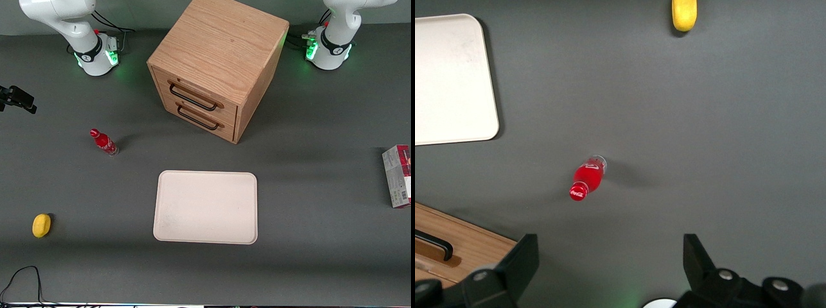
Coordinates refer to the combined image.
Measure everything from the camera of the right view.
- From the camera, how far is pixel (785, 221)? A rough figure will do.
- 605 mm
- From the camera, how far is the black handle at pixel (434, 242)? A rough figure will do.
- 506 mm
- From the camera, how far is pixel (764, 92)? A rough figure will do.
- 549 mm
- From the camera, how far is pixel (445, 282)? A rough figure will do.
- 462 mm
- From the camera, how far is pixel (733, 116)? A rough figure will do.
- 560 mm
- From the camera, how far is pixel (702, 225)? A rough figure will do.
- 612 mm
